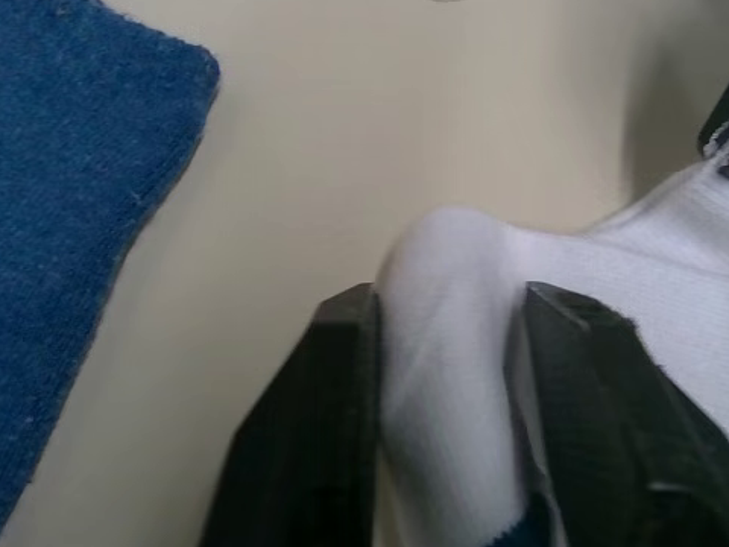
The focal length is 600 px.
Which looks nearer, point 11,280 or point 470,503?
point 470,503

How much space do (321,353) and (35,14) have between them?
0.325ft

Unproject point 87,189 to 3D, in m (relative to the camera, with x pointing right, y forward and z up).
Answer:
(-0.049, 0.109, 0.015)

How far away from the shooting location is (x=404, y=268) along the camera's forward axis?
3.91 inches

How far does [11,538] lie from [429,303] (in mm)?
72

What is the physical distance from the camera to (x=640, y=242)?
0.108 m

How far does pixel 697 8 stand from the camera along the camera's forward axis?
0.492 ft

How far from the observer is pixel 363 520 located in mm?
65

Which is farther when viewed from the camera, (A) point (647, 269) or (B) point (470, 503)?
(A) point (647, 269)

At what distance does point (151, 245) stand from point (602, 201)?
9.1 centimetres

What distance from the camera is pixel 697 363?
0.098m

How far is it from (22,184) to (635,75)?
0.440ft

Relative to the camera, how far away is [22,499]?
0.316 feet

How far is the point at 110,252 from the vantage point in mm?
107

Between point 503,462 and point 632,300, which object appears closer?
point 503,462

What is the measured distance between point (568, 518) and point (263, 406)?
37 millimetres

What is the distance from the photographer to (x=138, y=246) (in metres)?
0.118

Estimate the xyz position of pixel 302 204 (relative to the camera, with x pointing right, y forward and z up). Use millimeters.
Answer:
(-12, 121, 14)

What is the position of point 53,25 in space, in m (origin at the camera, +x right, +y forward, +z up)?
(-0.062, 0.119, 0.049)

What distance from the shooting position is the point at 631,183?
123 mm

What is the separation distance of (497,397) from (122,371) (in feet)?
0.211
